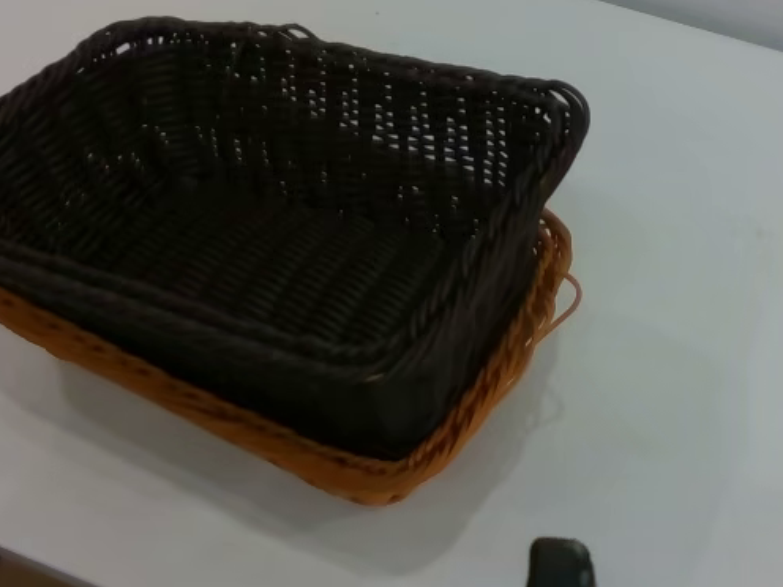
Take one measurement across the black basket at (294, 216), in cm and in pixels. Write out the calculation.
True size ≈ 29.7 cm
Edges: (0, 99), (524, 293)
Apparent size = √((524 - 0)² + (293 - 99)²) = 559 px
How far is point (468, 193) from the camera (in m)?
0.54
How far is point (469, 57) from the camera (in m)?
0.69
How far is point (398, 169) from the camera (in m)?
0.55
